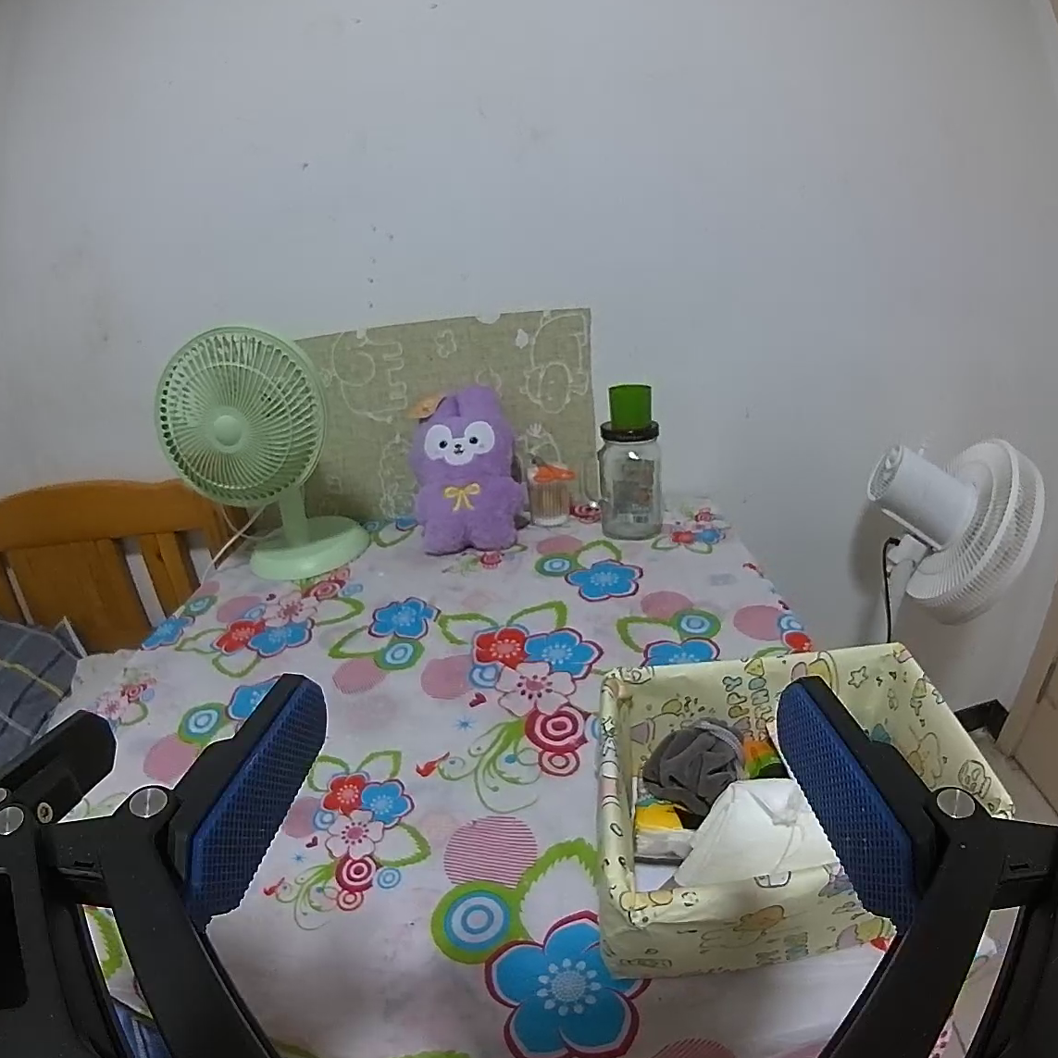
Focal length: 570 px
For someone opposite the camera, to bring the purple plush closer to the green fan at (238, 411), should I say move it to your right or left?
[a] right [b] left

[a] right

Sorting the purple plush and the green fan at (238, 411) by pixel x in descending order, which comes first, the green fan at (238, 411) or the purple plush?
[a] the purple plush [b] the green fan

[a] the purple plush

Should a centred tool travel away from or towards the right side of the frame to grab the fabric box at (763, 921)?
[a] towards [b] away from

[a] towards

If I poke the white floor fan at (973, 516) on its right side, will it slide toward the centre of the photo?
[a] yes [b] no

[a] yes

